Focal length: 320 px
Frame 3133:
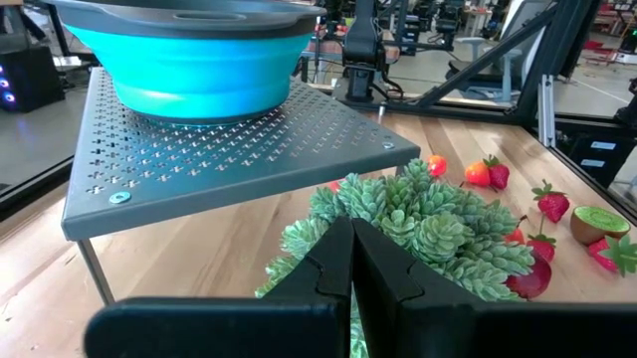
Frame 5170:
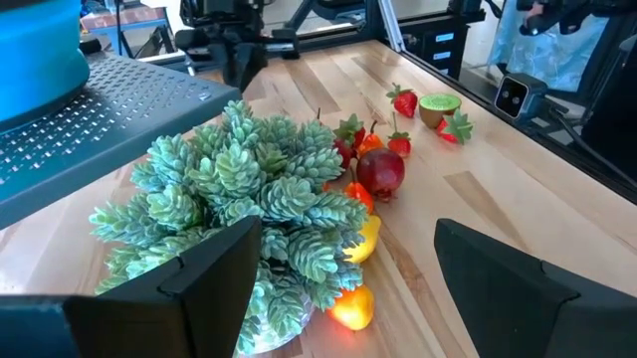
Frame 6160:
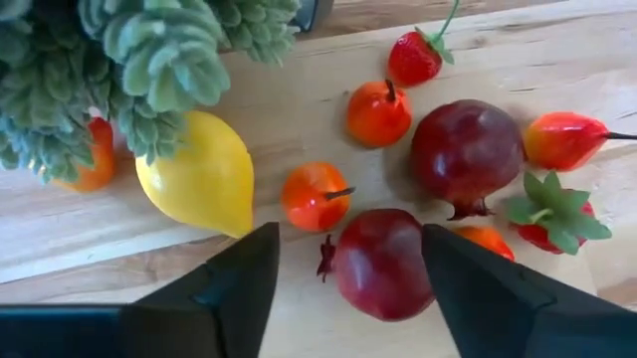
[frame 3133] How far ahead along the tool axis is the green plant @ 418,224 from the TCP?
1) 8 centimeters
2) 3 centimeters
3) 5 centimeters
3

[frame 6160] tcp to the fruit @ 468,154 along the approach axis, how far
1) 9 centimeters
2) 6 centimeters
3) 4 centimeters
3

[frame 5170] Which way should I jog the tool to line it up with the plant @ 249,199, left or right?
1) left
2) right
1

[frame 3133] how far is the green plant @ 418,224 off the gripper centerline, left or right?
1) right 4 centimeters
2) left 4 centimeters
1

